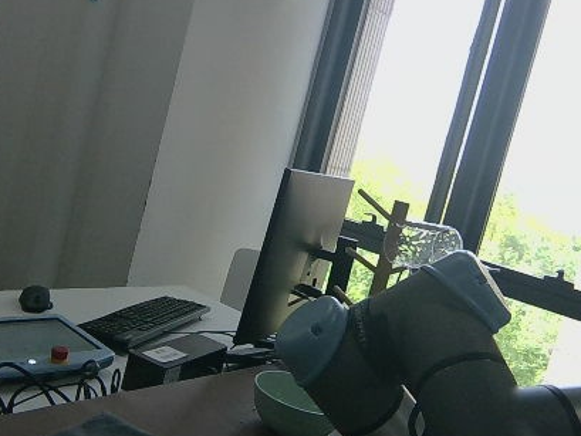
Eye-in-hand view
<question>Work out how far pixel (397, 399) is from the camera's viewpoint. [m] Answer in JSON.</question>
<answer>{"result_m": 0.62}</answer>
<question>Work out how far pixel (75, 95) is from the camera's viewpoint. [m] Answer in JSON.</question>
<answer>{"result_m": 2.63}</answer>
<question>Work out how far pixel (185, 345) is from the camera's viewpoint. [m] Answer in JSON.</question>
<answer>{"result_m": 1.27}</answer>
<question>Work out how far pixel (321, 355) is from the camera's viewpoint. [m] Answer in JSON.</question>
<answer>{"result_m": 0.59}</answer>
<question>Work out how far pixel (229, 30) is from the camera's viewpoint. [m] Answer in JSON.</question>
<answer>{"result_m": 2.73}</answer>
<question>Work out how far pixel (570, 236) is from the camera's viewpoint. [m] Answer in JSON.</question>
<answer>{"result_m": 2.84}</answer>
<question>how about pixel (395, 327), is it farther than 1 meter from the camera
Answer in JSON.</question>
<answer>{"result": false}</answer>
